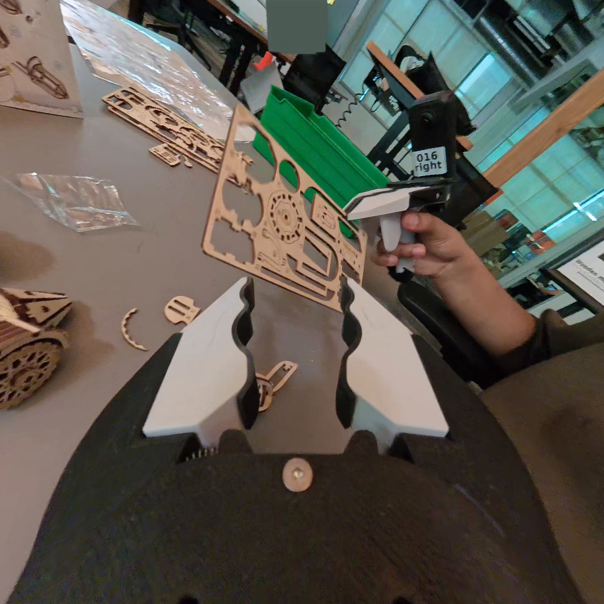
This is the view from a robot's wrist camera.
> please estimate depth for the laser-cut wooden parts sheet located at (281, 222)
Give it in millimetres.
157
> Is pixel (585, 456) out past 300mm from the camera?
No
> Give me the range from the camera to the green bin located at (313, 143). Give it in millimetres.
443
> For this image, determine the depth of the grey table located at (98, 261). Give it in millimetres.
184
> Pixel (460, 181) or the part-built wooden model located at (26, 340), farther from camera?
pixel (460, 181)
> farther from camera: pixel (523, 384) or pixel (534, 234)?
pixel (534, 234)
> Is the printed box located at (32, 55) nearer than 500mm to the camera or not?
Yes
